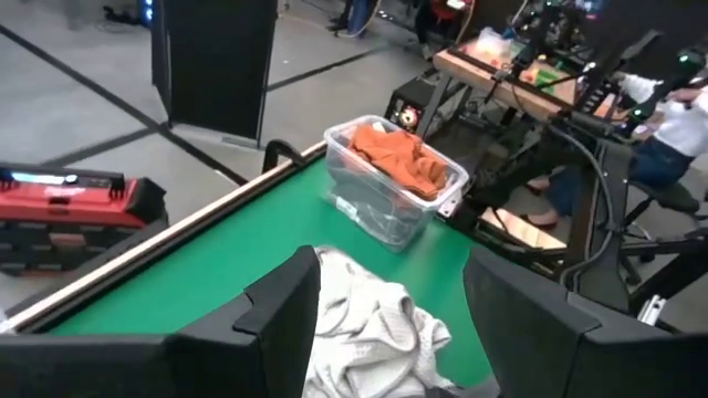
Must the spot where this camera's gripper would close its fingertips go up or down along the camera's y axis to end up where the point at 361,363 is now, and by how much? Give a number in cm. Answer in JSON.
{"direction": "down", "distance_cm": 18.6}

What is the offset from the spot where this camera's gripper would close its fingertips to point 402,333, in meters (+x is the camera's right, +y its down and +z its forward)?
(0.048, 0.152, 0.358)

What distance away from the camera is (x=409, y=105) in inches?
87.02

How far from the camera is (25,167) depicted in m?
1.118

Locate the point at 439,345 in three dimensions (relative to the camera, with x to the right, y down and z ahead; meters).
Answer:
(0.114, 0.199, 0.496)

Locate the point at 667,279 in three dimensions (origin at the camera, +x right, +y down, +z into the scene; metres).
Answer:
(0.559, 0.138, 0.638)

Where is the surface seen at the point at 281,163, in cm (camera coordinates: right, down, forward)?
(-17.8, -9.2, 83.6)

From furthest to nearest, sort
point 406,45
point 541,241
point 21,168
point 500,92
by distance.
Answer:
1. point 406,45
2. point 500,92
3. point 21,168
4. point 541,241

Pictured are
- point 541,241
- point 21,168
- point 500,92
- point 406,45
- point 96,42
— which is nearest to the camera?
point 541,241

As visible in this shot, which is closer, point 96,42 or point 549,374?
point 549,374

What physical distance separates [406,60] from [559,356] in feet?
15.534

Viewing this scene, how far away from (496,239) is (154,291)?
672 millimetres

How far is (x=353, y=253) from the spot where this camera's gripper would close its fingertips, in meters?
0.565

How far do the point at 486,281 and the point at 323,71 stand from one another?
359.2 cm

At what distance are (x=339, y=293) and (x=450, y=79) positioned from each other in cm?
164.0

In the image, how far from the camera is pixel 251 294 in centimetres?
7.4

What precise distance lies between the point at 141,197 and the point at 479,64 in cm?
168.0

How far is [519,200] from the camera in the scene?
2.348 m

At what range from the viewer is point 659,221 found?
2.634m

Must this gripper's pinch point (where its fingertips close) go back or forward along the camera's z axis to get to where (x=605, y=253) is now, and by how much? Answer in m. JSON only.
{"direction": "forward", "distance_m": 0.265}

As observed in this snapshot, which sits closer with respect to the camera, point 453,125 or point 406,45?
point 453,125

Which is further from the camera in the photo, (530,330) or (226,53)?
(226,53)

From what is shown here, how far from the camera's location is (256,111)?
206.4cm

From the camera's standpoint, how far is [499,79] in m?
1.773

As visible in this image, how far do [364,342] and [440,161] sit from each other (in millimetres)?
394

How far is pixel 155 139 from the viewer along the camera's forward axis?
79.23 inches

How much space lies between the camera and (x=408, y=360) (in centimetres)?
46.3
